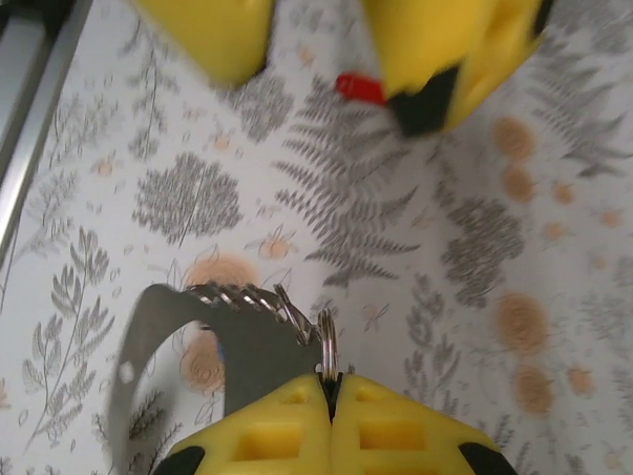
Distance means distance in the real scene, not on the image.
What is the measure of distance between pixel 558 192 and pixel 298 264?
0.214 metres

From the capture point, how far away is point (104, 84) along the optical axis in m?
0.266

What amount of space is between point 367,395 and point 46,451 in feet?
0.636

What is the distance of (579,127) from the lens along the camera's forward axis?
0.341m

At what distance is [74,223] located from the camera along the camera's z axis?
233mm

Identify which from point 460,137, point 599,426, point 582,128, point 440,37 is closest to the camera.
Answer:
point 440,37

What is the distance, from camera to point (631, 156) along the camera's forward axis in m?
0.342

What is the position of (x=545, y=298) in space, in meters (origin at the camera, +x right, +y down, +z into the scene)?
(0.158, 0.043, 0.278)

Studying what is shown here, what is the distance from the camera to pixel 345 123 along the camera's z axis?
293 millimetres

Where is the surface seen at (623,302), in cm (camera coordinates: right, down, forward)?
(22.3, 4.7, 29.0)

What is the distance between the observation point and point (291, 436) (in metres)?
0.070

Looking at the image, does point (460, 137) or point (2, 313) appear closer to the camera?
point (2, 313)

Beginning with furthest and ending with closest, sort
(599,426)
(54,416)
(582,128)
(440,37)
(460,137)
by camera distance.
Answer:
(582,128)
(460,137)
(599,426)
(54,416)
(440,37)

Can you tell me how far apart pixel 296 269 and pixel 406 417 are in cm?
18.2

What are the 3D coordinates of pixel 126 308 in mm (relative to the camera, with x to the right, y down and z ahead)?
(-103, 39, 223)

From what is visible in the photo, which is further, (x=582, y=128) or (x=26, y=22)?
(x=582, y=128)

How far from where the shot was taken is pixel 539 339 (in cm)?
26.6

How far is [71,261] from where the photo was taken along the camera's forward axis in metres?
0.226

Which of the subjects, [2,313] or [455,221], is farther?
[455,221]

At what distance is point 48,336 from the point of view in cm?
21.2

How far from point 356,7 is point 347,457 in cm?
35.2

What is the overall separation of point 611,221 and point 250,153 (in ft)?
0.922

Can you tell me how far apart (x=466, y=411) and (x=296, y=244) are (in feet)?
0.471
